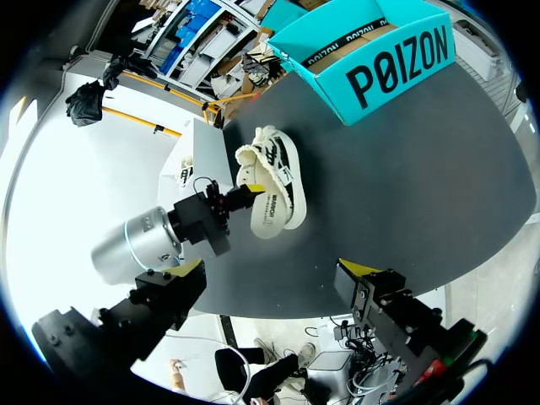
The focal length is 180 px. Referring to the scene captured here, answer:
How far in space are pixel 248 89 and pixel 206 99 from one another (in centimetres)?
68.6

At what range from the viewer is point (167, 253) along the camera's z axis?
0.252 m

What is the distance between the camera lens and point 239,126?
596 mm

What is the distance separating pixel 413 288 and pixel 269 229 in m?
0.291

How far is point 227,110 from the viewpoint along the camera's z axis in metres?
2.117

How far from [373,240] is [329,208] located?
0.106 meters

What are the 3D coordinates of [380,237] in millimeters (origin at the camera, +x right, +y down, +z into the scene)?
(187, 62, 259)

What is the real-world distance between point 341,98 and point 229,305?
59.8cm

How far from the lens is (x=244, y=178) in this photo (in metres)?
0.380

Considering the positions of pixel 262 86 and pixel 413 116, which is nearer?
pixel 413 116

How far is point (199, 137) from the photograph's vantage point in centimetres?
53.3

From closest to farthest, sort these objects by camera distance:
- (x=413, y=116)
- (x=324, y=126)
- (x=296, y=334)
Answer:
(x=413, y=116) → (x=324, y=126) → (x=296, y=334)

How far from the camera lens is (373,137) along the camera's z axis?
0.291 m

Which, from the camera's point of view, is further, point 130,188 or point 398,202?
point 130,188

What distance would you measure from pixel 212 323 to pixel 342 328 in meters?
1.303

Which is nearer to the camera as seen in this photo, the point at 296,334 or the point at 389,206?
the point at 389,206

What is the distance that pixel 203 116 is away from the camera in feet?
6.721

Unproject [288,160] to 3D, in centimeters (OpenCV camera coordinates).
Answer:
(3.3, -8.3, 35.7)

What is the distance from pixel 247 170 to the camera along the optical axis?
0.374m

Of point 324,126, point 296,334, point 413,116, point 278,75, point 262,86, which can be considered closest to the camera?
point 413,116

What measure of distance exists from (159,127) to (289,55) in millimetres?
1280

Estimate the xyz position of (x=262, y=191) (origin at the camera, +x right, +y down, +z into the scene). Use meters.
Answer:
(-0.018, -0.020, 0.351)

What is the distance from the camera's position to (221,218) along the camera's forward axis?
0.322 m
